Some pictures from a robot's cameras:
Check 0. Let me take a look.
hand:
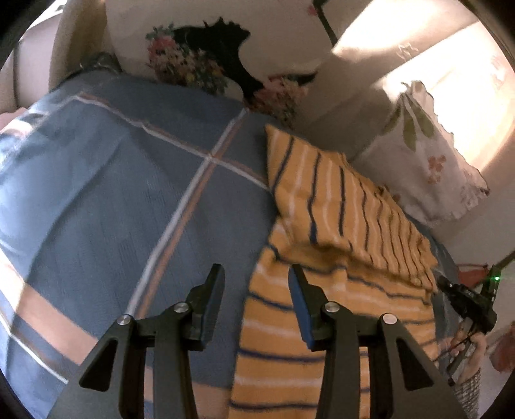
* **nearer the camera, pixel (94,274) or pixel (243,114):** Pixel (94,274)
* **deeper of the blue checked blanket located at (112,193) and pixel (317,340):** The blue checked blanket located at (112,193)
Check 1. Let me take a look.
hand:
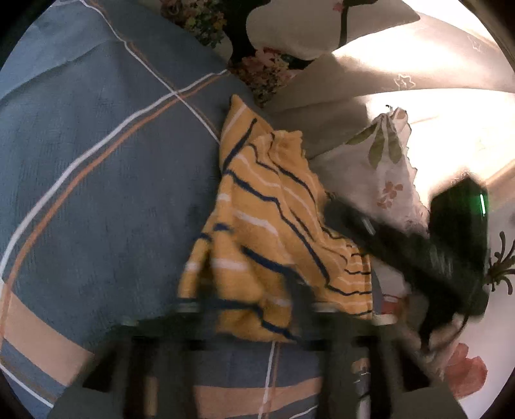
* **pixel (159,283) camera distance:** 8.2 cm
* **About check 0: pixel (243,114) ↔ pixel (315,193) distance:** 15.6 cm
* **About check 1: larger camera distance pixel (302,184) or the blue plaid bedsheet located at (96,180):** Pixel (302,184)
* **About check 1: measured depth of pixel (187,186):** 12.1 cm
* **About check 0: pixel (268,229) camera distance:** 18.3 cm
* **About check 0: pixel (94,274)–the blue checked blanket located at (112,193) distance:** 6.6 cm
